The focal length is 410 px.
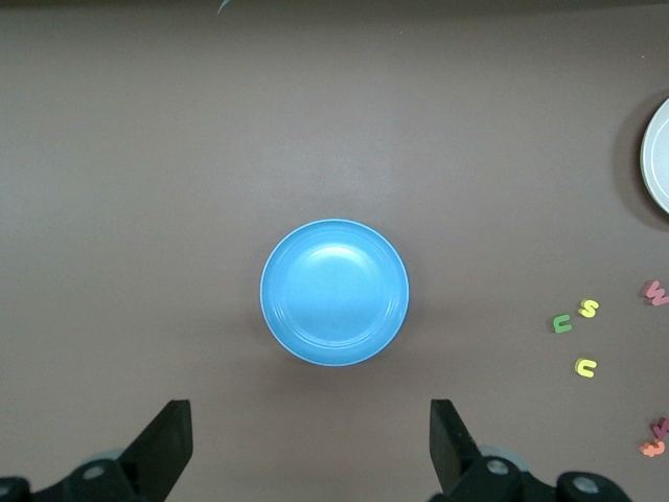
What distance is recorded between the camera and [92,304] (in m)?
0.563

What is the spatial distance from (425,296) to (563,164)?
0.261 metres

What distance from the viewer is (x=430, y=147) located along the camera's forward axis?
21.67 inches

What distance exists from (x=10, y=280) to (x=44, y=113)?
236 mm

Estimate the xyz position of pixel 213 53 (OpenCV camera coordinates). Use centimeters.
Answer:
(-16.7, -27.3, 54.4)

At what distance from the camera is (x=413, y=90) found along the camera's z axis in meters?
0.546

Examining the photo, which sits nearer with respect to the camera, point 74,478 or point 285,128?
point 74,478

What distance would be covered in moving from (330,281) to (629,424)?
1.553ft

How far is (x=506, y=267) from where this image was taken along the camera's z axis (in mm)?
560

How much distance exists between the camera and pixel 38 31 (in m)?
0.542

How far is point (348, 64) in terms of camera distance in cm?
54.4

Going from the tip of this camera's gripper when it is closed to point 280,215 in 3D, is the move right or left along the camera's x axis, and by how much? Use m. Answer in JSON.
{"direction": "left", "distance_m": 0.068}

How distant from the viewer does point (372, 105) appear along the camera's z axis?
547 mm

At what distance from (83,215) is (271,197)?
0.862 feet

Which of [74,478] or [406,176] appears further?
[406,176]

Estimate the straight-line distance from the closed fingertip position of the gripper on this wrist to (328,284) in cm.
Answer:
39.2

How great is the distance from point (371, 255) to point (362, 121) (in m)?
0.182

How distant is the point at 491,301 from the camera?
1.846 ft

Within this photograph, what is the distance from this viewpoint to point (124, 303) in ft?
1.848

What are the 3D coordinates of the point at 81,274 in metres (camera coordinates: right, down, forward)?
(-0.358, 0.026, 0.561)

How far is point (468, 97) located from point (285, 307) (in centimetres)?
37.8

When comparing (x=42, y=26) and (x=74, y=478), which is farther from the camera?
(x=42, y=26)

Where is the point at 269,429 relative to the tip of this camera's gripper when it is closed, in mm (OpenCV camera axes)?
(-87, 185, 409)

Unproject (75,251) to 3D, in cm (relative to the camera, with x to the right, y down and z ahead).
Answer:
(-36.4, -0.6, 55.9)

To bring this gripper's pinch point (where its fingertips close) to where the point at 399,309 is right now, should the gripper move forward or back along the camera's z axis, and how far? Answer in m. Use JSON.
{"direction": "forward", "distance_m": 0.378}
